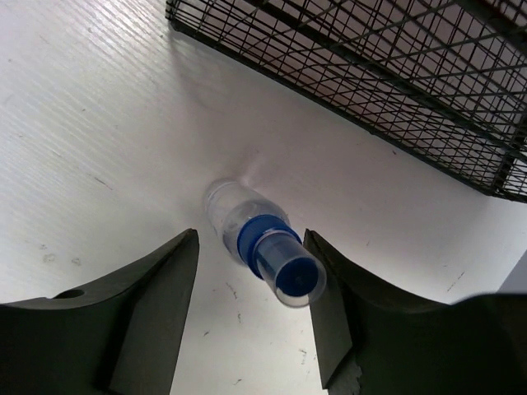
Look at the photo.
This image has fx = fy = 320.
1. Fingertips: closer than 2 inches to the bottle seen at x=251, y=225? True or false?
true
